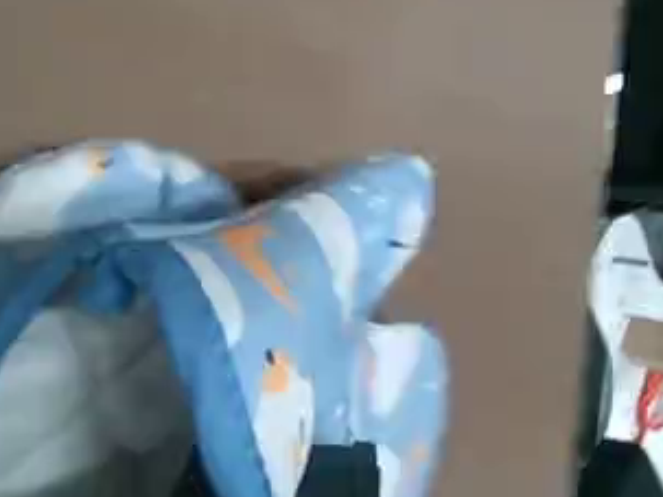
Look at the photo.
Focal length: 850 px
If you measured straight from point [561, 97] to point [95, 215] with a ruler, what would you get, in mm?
Point [561, 97] and point [95, 215] are 284 millimeters apart.
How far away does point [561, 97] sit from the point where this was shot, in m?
The depth of point [561, 97] is 0.440 meters.
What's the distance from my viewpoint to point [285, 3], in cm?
The range from the camera to point [285, 3] is 30.3 centimeters.
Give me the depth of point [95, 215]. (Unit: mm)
From the lens, point [95, 215] is about 237 millimeters away.
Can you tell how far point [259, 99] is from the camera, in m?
Point [259, 99] lies at roughly 0.300 meters from the camera.
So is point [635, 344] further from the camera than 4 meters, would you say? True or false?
false
